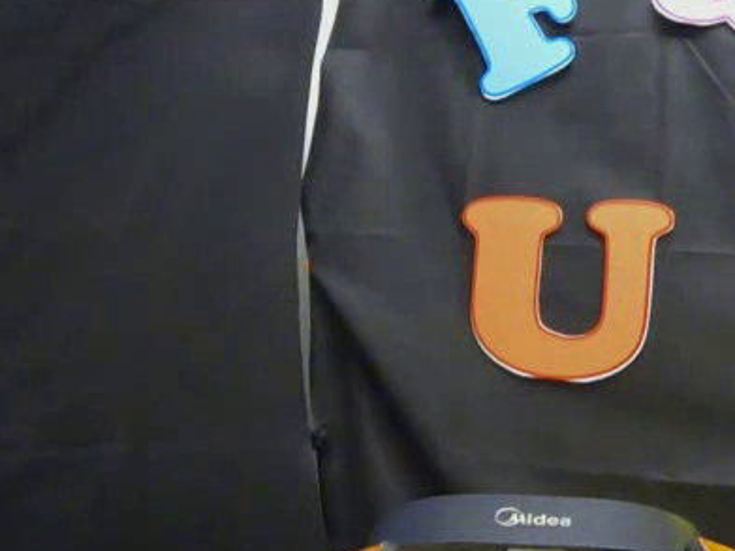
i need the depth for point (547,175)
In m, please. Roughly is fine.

Approximately 0.84 metres.

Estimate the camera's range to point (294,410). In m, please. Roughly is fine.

Approximately 1.01 metres.

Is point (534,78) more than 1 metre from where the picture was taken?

Nope.

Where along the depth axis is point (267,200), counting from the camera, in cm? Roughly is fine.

Approximately 97 centimetres.

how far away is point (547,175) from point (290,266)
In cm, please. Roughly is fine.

Approximately 45 centimetres.

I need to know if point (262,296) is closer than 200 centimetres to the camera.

Yep.

